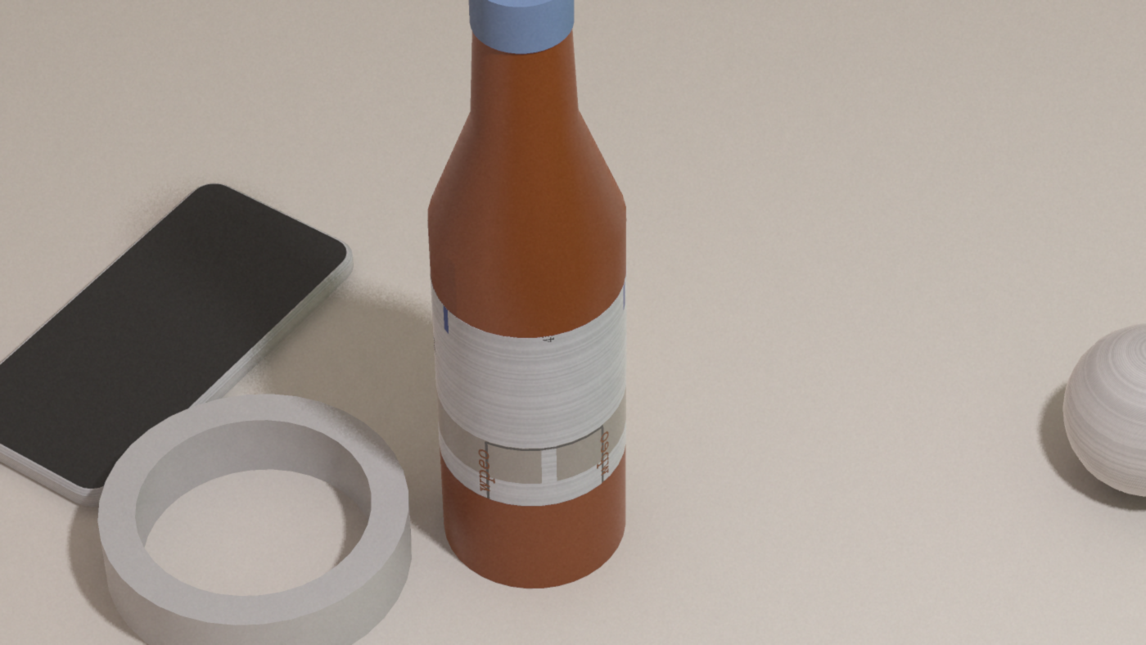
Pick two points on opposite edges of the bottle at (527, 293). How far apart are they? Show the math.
Real size ≈ 5.9 cm
Edge pixels: (431, 295), (625, 292)
Apparent size = √((625 − 431)² + (295 − 292)²) = 194 px
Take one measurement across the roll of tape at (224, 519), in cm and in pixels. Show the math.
Real size ≈ 10.0 cm
Edge pixels: (98, 519), (409, 519)
Apparent size = 409 − 98 = 311 px
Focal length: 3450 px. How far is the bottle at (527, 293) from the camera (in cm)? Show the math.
Depth = focal length × real size / apparent size = 3450 × 5.9 / 194 = 104.9 cm
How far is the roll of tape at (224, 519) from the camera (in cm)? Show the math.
Depth = focal length × real size / apparent size = 3450 × 10.0 / 311 = 110.9 cm
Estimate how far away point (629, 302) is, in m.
1.21
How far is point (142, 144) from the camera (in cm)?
126.7
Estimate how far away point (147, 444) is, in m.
1.13
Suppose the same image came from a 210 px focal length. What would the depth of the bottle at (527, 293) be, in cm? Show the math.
Depth = focal length × real size / apparent size = 210 × 5.9 / 194 = 6.4 cm
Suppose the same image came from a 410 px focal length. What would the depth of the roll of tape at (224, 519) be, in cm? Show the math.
Depth = focal length × real size / apparent size = 410 × 10.0 / 311 = 13.2 cm
